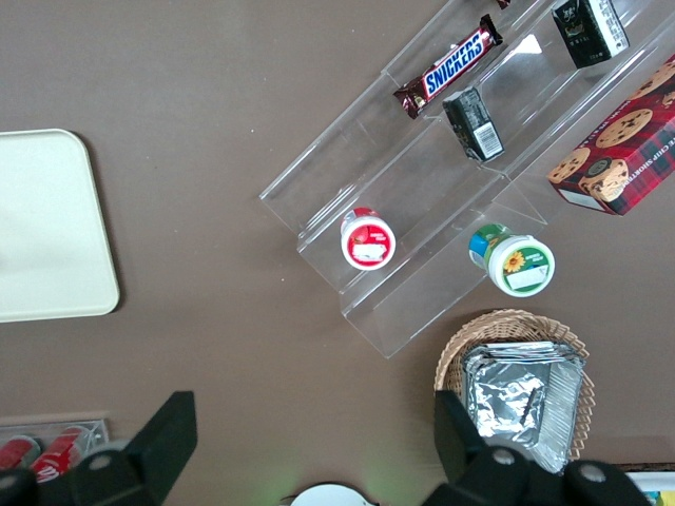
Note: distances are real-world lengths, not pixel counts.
What's the as-the-crow-flies distance from point <250, 194> to point <196, 380>? Roughly is fine.
Answer:
12 inches.
Find the distance between point <250, 194> and the camera. Roughly is fine.
Answer:
22 inches.
Tell me how far into the scene point <149, 362> sits, measured from the camera. Roughly is fine.
Answer:
25 inches.
